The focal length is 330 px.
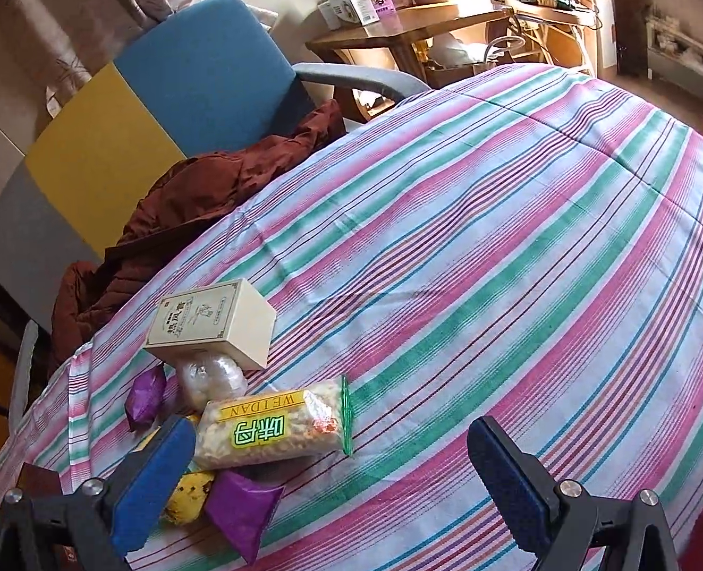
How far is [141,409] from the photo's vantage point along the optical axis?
205mm

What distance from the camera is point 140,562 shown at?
15.2 centimetres

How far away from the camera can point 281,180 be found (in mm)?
379

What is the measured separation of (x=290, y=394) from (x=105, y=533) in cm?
14.5

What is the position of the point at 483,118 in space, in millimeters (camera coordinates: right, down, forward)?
(156, -200, 328)

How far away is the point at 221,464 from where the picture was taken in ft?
0.520

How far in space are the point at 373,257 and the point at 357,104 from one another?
1120mm

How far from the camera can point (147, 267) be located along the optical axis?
442 millimetres

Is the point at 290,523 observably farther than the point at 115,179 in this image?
No

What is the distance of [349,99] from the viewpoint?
3.645 feet

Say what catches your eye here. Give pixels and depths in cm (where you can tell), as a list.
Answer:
- cream box (212, 321): 21.0 cm
- wooden side table (412, 35)
- clear rice-cracker pack (274, 430)
- white wrapped ball (209, 380): 20.0 cm

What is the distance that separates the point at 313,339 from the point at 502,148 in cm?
25.9

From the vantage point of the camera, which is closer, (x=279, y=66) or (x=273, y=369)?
(x=273, y=369)

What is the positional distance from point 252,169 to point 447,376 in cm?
41.6

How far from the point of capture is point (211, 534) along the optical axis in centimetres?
16.2

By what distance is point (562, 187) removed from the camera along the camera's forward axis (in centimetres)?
23.5

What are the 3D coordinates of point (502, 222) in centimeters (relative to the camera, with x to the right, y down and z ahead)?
(12.0, -5.2, 23.7)
